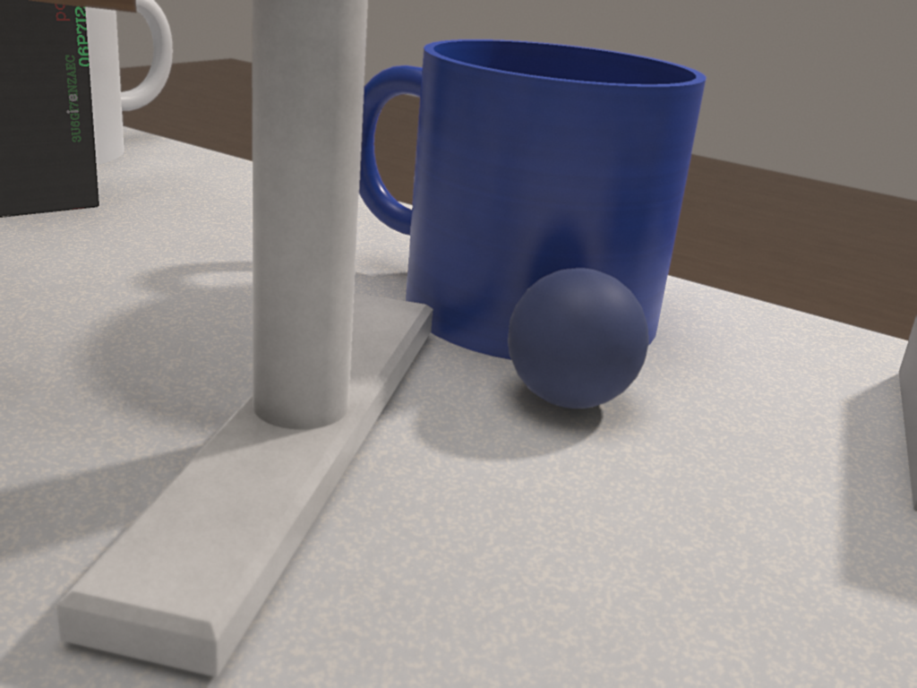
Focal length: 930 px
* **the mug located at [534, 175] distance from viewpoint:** 27.2 cm
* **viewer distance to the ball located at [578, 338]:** 24.7 cm
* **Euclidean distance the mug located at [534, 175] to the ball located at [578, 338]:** 5.5 cm
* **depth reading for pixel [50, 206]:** 38.5 cm
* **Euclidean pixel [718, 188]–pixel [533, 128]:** 404.9 cm
